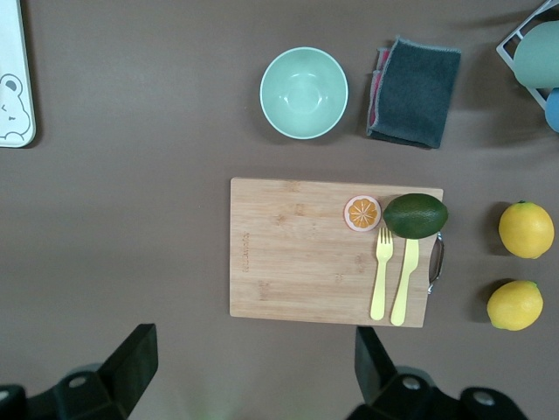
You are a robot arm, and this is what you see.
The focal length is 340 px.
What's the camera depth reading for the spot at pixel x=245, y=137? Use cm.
around 52.7 centimeters

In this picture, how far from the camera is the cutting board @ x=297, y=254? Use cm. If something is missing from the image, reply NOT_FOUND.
around 54.9 centimeters

